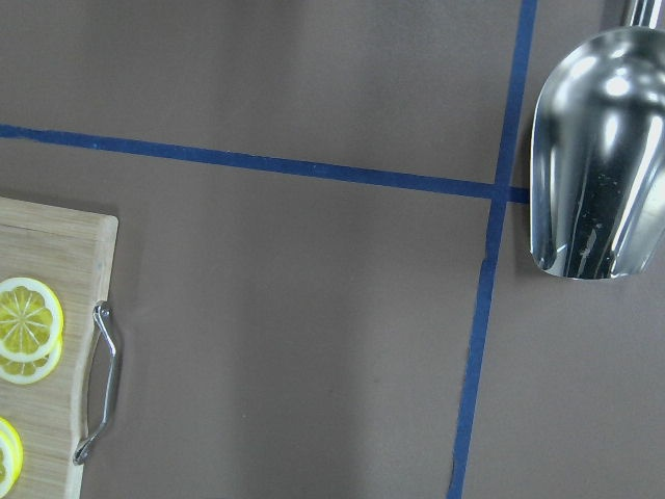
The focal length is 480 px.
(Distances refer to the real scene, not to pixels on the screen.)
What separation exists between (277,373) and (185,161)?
0.539 feet

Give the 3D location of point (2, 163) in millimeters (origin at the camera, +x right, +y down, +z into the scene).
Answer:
(-248, -63, 358)

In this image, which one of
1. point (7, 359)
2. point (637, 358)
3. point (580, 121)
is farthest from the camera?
point (7, 359)

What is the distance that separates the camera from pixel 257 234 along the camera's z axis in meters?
0.339

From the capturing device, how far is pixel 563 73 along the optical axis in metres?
0.284

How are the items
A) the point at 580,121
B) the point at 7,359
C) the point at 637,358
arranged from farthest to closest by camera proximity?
1. the point at 7,359
2. the point at 637,358
3. the point at 580,121

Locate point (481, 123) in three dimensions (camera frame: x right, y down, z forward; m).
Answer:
(0.098, -0.083, 0.320)

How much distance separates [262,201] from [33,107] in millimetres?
187

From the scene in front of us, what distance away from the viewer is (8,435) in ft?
1.113

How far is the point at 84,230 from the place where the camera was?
33.6 centimetres

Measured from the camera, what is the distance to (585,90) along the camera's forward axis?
0.921 ft

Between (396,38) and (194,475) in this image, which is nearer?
(396,38)

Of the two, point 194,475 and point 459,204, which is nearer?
point 459,204

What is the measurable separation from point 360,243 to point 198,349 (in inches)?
5.44

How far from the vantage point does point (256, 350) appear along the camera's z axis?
1.117 feet

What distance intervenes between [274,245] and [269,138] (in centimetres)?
7.5

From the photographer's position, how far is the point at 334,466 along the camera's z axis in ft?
1.101

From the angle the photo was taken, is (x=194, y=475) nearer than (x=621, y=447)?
No

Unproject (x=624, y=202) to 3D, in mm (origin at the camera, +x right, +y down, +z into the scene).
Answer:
(174, -27, 286)

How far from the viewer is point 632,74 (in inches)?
10.83

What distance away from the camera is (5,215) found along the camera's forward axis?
0.342m

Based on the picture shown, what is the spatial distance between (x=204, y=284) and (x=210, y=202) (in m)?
0.059

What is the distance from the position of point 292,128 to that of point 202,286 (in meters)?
0.129
